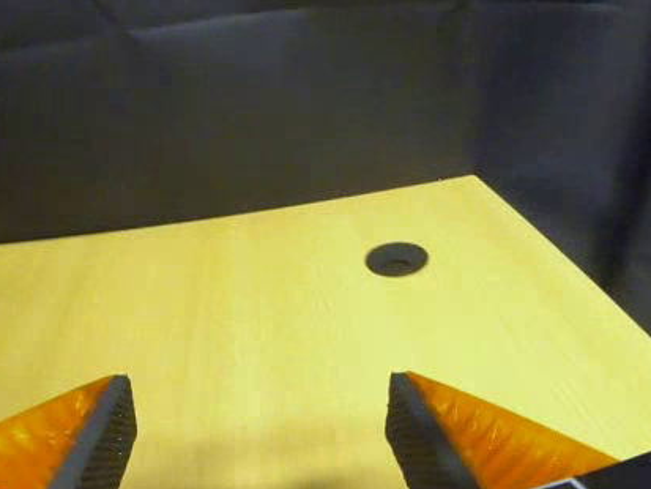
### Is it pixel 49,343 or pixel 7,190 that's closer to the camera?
pixel 49,343

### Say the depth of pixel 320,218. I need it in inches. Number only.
19.9

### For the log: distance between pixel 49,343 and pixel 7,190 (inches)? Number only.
8.1

